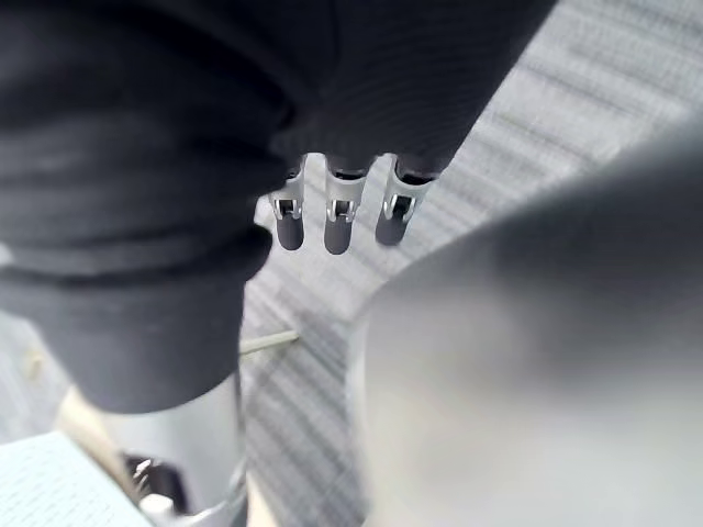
Query: Depth to the spot at pixel x=644, y=56, please. Measure in centimeters. Digits only.
Result: 45.6
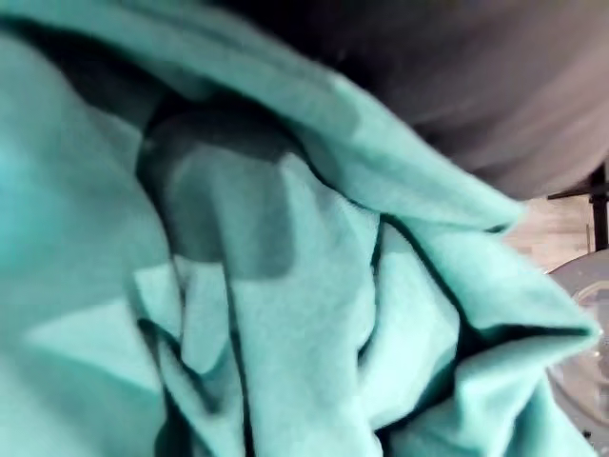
Query: Depth to the spot at pixel x=270, y=289, please. Measure in centimeters. Digits only.
Result: 6.2
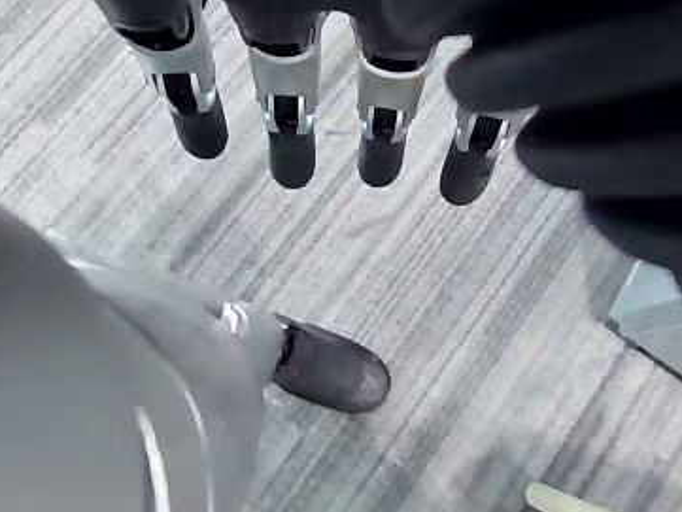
Query: Depth to the spot at pixel x=331, y=373, please. Measure in centimeters. Digits only.
Result: 52.2
